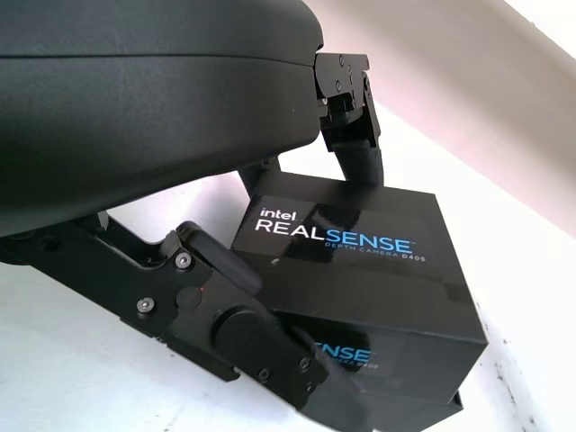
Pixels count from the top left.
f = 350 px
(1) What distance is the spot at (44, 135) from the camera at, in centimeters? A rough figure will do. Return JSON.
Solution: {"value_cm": 4}
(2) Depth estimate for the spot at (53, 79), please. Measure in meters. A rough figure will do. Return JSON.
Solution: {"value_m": 0.04}
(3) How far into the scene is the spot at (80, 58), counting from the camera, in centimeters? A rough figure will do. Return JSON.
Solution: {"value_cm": 5}
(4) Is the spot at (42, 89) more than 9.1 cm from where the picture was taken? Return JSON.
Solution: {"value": false}
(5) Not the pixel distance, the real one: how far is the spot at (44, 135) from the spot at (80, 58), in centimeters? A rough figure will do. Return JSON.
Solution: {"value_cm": 1}
